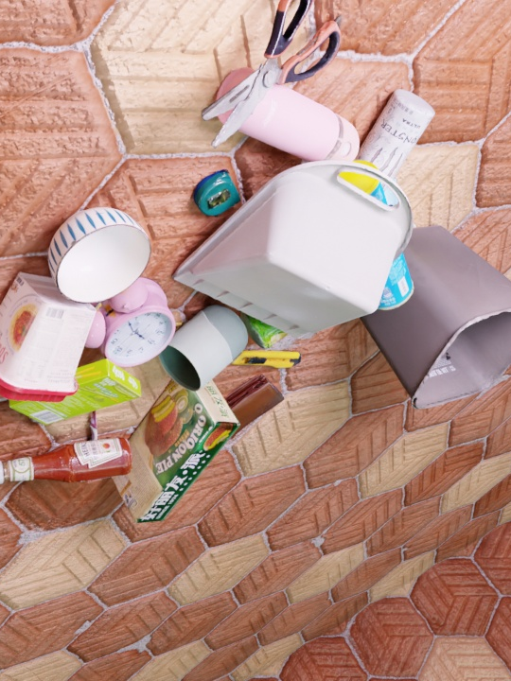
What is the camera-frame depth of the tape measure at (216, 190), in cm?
105.0
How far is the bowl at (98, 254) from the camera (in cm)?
98.4
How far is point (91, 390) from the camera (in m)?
1.140
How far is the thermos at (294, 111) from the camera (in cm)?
99.7
